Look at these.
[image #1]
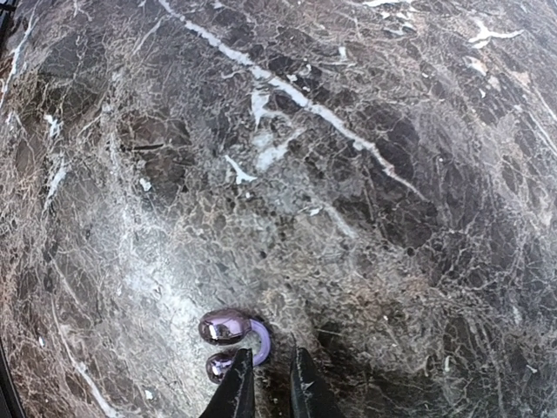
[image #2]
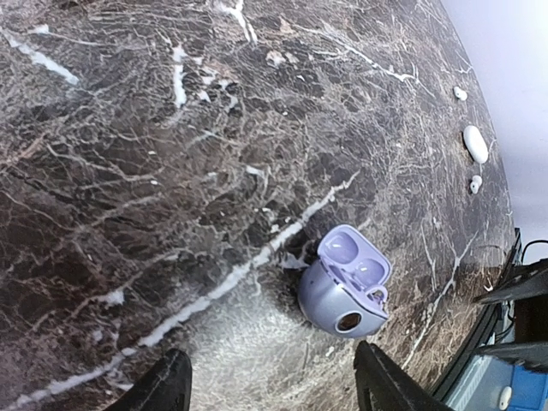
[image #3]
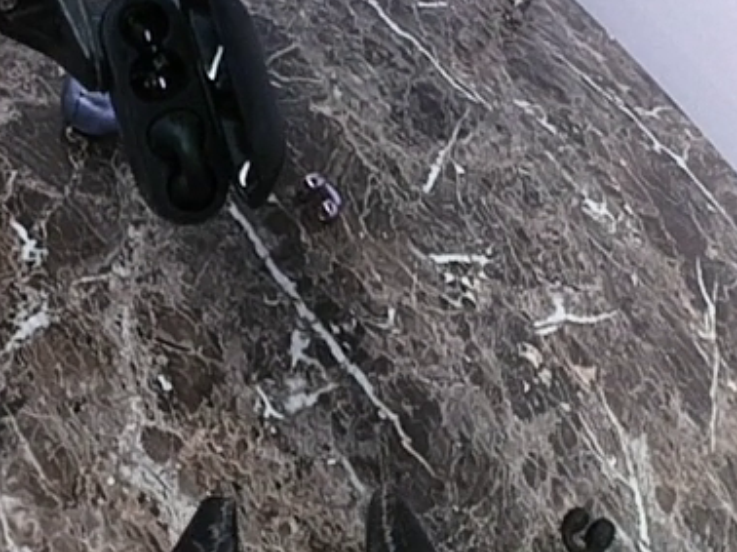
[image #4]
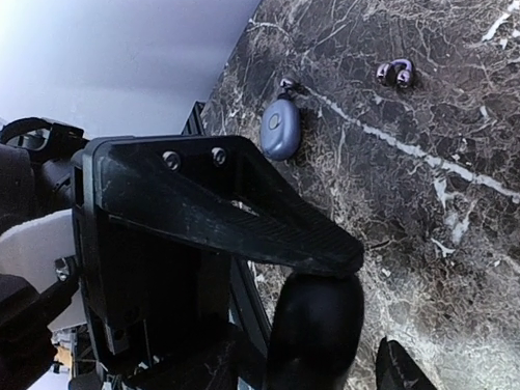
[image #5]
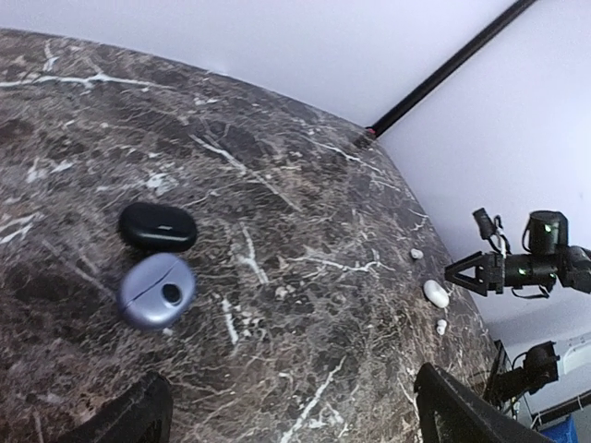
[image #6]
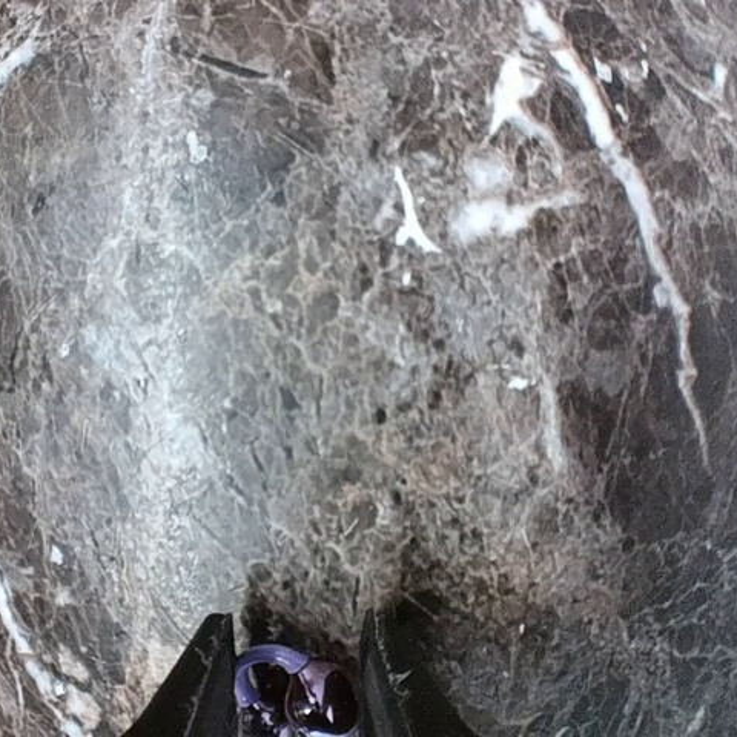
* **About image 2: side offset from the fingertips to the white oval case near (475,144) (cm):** 29.8 to the right
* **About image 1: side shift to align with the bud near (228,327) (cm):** 1.6 to the left
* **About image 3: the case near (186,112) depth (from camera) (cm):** 17.7
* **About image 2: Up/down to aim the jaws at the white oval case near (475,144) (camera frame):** up
